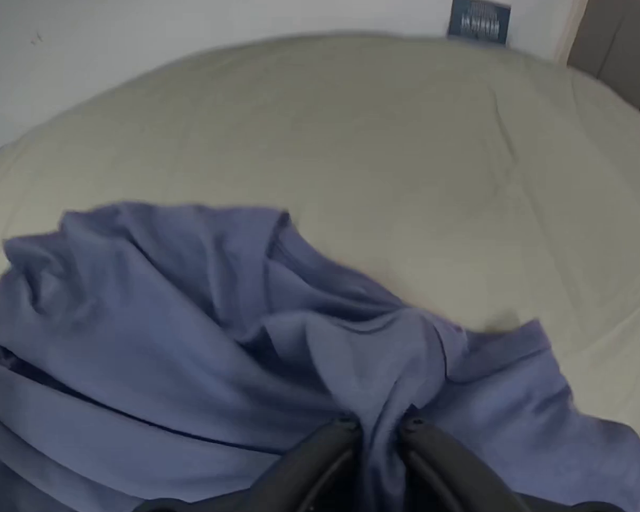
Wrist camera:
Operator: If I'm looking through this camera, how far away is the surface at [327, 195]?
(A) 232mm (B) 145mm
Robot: (A) 232mm
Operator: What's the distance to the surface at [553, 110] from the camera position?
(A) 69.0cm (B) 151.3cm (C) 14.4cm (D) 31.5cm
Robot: (D) 31.5cm
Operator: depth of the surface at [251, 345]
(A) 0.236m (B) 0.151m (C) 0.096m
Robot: (B) 0.151m
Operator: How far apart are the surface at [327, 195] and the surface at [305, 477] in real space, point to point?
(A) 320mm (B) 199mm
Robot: (B) 199mm
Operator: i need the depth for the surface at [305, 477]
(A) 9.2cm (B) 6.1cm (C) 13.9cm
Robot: (B) 6.1cm
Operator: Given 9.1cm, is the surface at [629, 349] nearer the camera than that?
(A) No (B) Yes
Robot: (A) No
